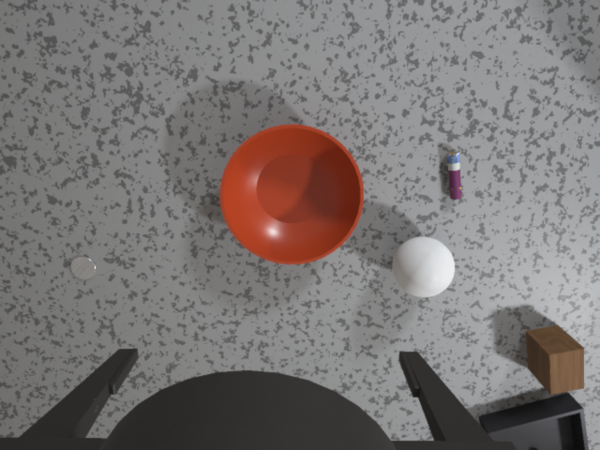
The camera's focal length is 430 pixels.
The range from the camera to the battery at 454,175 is 40 centimetres.
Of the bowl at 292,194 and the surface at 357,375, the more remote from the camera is the surface at 357,375.
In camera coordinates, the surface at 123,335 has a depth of 45 centimetres.
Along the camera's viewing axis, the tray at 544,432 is 50 centimetres out.
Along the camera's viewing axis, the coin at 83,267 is 43 centimetres out.
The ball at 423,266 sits 38 centimetres from the camera.
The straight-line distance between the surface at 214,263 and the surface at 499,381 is 34 centimetres.
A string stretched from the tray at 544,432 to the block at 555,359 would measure 14 centimetres.
